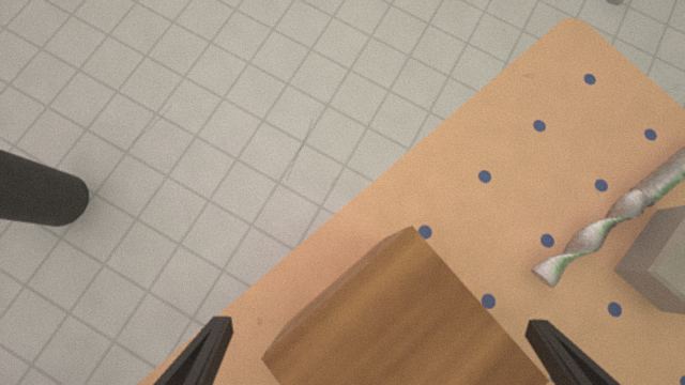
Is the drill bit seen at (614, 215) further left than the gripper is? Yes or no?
no

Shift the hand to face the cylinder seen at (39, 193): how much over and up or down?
left 10.9cm, up 3.2cm

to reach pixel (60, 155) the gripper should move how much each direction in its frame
left 12.6cm, up 3.5cm, forward 5.4cm

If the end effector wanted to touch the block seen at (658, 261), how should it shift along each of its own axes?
right 10.2cm, up 0.5cm, forward 2.6cm

